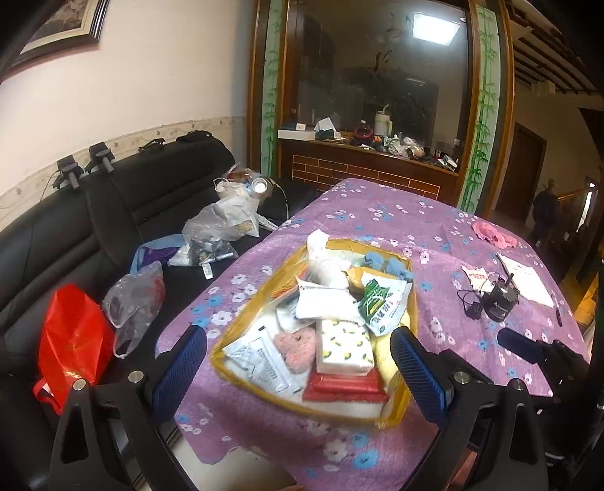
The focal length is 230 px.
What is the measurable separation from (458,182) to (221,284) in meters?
1.346

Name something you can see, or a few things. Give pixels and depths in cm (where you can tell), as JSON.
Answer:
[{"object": "black sofa", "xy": [113, 212], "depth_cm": 70.4}, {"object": "yellow tray", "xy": [410, 298]}, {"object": "crumpled white tissue", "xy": [317, 242], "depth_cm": 38.1}]

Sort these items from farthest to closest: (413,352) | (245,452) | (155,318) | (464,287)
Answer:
(155,318)
(464,287)
(245,452)
(413,352)

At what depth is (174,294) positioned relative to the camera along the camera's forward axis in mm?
708

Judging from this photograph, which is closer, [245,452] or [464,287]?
[245,452]

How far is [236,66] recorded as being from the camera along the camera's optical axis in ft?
4.080

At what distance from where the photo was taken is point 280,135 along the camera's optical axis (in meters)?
1.310

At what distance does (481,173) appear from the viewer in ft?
3.385

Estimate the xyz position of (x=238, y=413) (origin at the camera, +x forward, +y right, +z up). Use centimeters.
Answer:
(18.4, -5.8, -14.7)

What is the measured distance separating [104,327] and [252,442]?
22.31 inches

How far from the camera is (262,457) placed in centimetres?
15.0

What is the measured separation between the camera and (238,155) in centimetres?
165.9

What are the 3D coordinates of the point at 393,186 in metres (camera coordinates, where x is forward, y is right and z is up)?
(1.208, 0.549, 0.428)

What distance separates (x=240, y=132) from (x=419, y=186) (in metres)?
1.384

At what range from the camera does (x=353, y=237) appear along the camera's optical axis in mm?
427

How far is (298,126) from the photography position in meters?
1.264

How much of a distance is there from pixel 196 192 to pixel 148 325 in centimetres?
75.7

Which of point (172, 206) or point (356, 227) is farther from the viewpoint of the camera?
point (172, 206)
